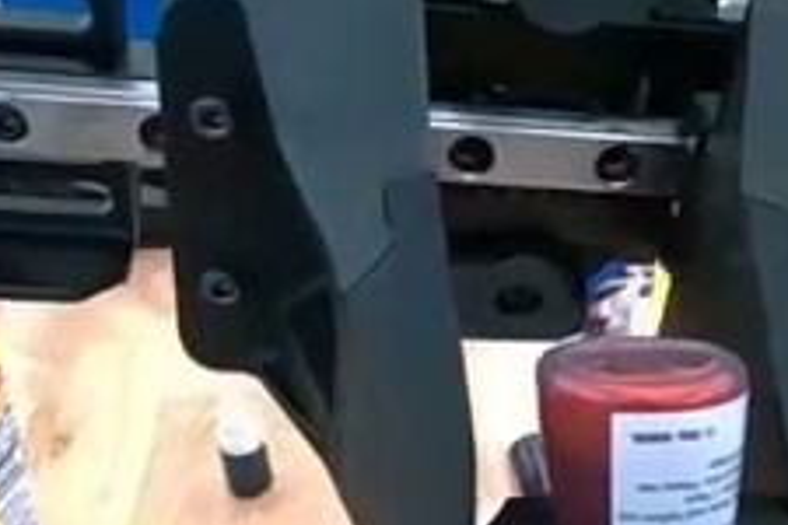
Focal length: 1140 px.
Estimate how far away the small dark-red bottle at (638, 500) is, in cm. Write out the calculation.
Actual size ≈ 1.6 cm
Endpoints: (551, 500), (737, 500)
Apparent size = 737 - 551 = 186 px
Depth = focal length · actual size / apparent size = 1140 · 1.6 / 186 = 9.8 cm
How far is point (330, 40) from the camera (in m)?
0.13
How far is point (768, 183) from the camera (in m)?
0.13
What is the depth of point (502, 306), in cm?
17.7
